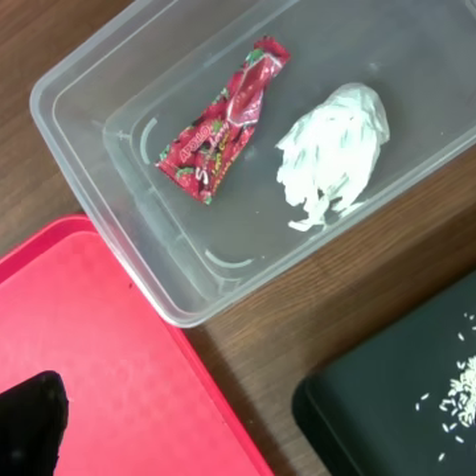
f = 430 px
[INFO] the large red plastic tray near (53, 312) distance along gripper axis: 24.0 centimetres
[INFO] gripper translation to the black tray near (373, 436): right 8.0 centimetres, down 21.5 centimetres and forward 17.2 centimetres
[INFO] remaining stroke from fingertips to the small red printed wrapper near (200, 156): 26.8 centimetres
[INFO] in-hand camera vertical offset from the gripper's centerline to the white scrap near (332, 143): up 0.2 centimetres
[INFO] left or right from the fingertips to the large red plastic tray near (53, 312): left
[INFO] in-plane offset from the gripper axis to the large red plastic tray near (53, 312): left 19.2 centimetres and down 14.5 centimetres
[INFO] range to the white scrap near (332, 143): 31.8 centimetres
